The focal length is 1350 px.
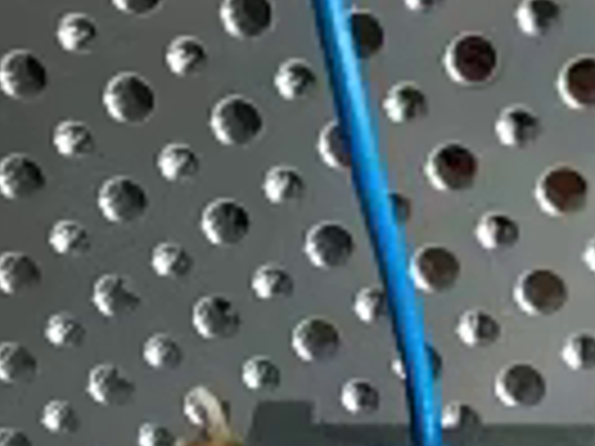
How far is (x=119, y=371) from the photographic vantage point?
0.914ft

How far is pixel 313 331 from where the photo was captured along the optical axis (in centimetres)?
26.4

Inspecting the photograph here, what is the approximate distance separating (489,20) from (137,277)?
85 mm

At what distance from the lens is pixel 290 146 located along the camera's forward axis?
248 millimetres

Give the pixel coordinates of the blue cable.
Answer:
[358,105]

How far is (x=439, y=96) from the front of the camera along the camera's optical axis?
0.778 ft

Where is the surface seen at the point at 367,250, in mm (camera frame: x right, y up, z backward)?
(13, -5, -251)

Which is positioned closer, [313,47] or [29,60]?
[313,47]

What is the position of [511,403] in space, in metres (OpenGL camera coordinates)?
(0.041, -0.034, -0.255)

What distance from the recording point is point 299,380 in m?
0.27

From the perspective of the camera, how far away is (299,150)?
0.25 meters

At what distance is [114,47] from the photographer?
0.25 meters

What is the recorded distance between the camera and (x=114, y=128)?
0.26 metres

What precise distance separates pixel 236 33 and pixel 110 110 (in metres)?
0.03

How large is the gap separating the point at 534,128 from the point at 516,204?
0.01 metres

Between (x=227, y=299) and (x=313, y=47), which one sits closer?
(x=313, y=47)

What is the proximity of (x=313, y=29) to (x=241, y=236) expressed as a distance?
0.04 meters
